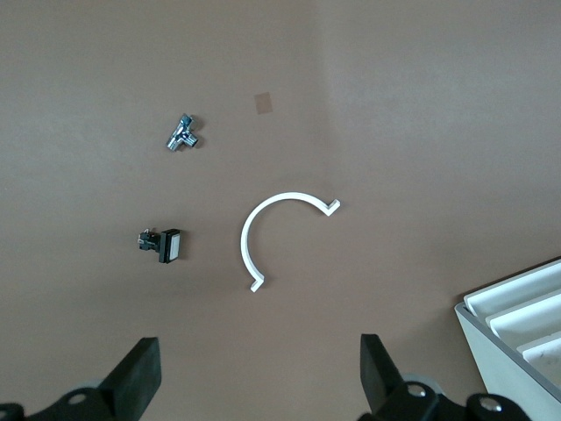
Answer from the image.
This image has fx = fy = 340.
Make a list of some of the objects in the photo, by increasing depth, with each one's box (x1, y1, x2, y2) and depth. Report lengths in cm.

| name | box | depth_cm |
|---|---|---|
| white plastic tray | [486, 289, 561, 349] | 48.0 |
| black electrical connector | [138, 229, 181, 264] | 52.4 |
| white plastic tray | [465, 260, 561, 322] | 53.4 |
| white curved plastic hook | [240, 192, 340, 292] | 54.2 |

